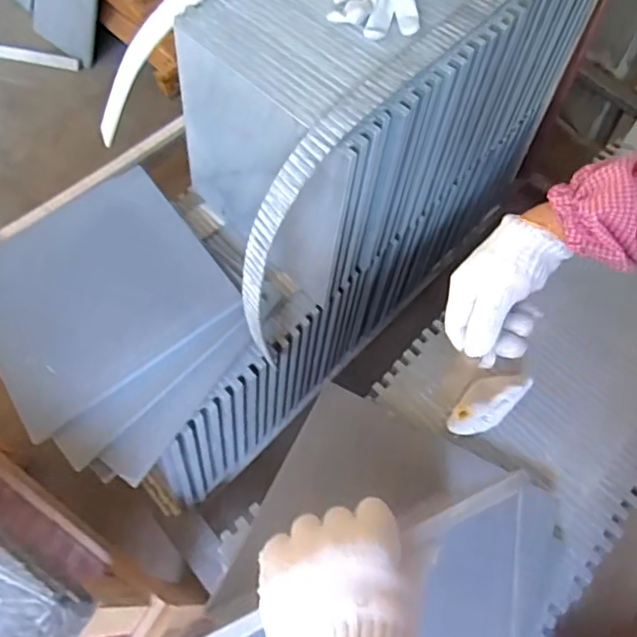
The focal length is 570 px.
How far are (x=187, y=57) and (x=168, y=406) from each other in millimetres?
449

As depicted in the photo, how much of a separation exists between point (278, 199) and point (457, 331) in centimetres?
23.2

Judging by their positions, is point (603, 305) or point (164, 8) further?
point (603, 305)

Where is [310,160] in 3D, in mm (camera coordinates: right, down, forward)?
(-9, -167, 583)

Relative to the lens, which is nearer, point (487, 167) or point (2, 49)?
point (487, 167)

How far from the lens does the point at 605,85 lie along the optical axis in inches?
54.05

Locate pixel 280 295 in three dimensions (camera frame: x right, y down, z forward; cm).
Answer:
(-5.4, -3.7, 83.4)

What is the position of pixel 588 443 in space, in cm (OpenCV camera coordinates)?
(34.1, 15.0, 76.0)

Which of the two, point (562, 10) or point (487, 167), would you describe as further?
point (487, 167)

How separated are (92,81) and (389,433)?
1577 mm

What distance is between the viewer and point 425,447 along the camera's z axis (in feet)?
2.45

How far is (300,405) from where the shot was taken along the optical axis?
1.12 m

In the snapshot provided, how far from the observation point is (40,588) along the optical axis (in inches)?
22.73

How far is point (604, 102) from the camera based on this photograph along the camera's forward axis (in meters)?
1.44

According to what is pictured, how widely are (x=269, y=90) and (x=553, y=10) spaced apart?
1.506 ft

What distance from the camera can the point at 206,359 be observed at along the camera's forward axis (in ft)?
2.58

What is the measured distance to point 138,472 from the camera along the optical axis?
2.458 feet

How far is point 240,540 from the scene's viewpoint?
28.74 inches

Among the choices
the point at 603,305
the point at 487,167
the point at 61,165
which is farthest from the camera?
the point at 61,165

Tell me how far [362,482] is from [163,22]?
0.66 metres

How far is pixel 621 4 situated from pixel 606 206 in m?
1.16

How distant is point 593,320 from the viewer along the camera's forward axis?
0.82 meters

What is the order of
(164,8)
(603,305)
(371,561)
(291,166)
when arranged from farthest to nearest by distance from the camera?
(603,305) > (164,8) > (291,166) > (371,561)
